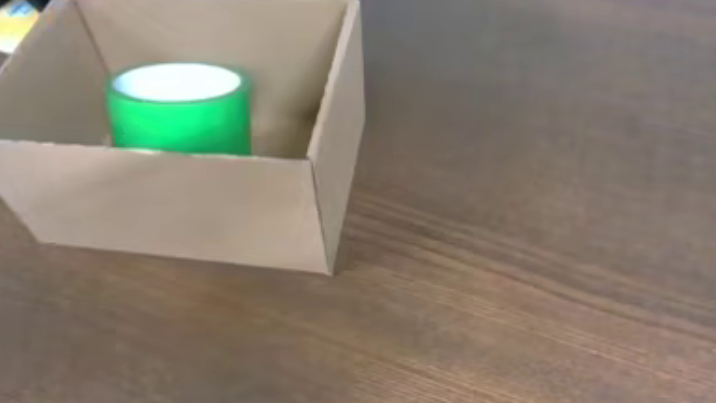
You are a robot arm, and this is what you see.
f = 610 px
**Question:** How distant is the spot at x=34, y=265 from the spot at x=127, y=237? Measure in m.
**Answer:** 0.065 m.

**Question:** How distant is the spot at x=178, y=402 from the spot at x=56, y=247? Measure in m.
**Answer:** 0.142 m.

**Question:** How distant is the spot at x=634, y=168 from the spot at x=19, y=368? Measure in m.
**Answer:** 0.395 m.

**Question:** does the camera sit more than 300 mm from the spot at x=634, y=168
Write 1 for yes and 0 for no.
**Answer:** 1

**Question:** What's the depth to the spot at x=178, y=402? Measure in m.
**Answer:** 0.315 m.

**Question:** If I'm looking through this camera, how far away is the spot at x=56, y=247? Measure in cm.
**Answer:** 38.3 cm.

